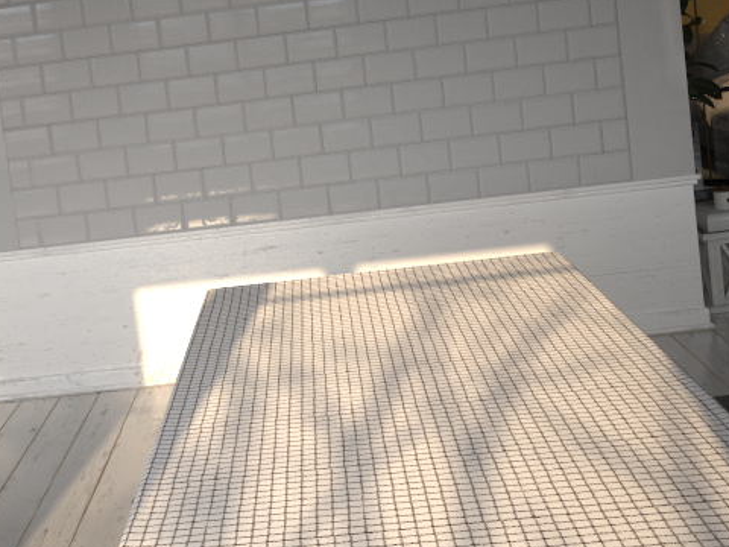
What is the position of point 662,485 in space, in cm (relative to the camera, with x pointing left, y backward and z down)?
(-35, -168, 25)

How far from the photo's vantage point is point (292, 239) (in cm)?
526

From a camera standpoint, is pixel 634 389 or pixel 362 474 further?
pixel 634 389

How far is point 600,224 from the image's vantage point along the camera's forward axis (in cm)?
530

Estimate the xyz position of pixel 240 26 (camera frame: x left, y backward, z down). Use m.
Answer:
(0.47, -5.07, -0.94)

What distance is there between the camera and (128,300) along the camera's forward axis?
208 inches

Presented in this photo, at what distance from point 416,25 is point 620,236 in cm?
113

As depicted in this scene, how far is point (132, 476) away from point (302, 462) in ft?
8.29

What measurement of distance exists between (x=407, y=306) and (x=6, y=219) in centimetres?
287

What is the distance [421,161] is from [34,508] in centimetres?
201

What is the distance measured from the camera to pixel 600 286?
535 cm

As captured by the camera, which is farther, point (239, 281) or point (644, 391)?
point (239, 281)

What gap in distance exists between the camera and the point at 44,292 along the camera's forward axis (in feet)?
17.3

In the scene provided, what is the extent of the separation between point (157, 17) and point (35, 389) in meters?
1.56

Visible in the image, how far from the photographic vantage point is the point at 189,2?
5040 millimetres

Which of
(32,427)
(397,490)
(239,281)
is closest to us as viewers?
(397,490)

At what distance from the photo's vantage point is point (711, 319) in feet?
18.0

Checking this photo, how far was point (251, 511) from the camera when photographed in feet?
5.62

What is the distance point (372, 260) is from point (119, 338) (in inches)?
41.3

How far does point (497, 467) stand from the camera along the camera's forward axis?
1.79 meters

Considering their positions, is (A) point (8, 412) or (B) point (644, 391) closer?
(B) point (644, 391)

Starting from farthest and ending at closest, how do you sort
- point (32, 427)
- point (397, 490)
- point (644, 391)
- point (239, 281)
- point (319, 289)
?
point (239, 281), point (32, 427), point (319, 289), point (644, 391), point (397, 490)

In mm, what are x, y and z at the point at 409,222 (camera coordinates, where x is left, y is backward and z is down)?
(-170, -5266, -199)
